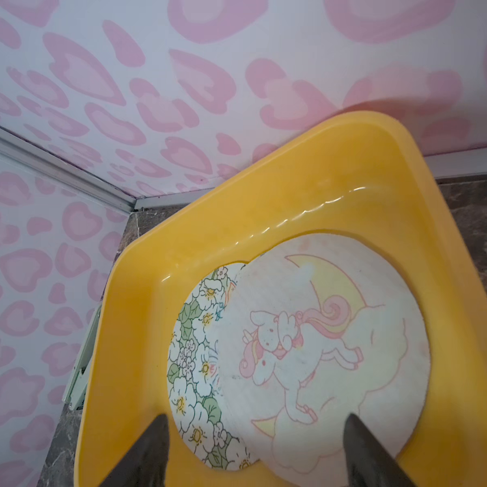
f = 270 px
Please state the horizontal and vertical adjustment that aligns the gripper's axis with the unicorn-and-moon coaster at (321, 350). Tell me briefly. You'd move 2.0 inches to the right and 2.9 inches down.
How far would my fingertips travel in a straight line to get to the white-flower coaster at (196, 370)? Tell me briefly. Looks like 8.6 inches.
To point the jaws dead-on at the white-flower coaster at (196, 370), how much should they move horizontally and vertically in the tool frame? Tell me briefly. It's 2.4 inches to the left and 6.1 inches down.
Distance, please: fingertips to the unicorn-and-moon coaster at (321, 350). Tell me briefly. Looks like 5.1 inches.
